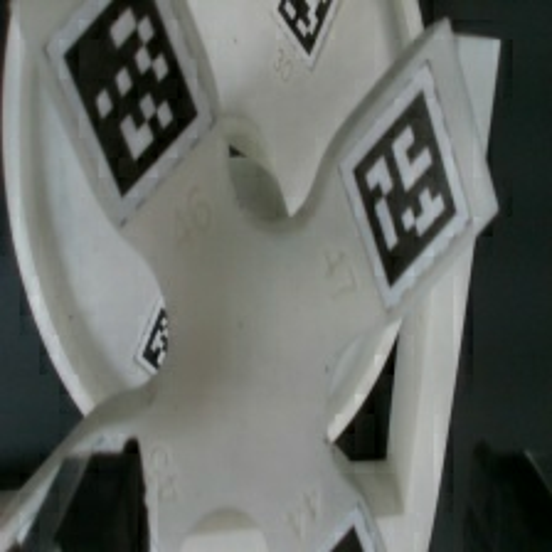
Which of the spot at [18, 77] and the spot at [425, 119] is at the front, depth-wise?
the spot at [425, 119]
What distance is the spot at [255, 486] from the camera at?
0.100 meters
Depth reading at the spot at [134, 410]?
0.093 meters
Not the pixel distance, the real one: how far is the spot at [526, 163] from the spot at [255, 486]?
0.205 meters
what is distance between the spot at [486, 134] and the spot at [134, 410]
0.174 meters
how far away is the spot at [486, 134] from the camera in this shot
0.188 meters
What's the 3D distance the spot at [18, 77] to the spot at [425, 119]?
0.169 meters
